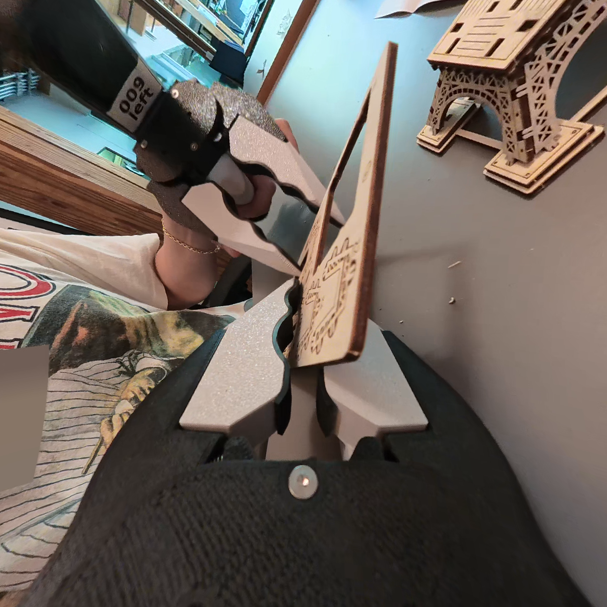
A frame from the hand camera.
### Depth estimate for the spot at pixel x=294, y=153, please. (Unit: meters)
0.162

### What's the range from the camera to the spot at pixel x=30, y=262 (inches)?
11.1

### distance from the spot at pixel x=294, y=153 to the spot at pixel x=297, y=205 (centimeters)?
11.3

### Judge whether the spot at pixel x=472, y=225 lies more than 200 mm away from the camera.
No

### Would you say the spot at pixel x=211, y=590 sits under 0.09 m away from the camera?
Yes

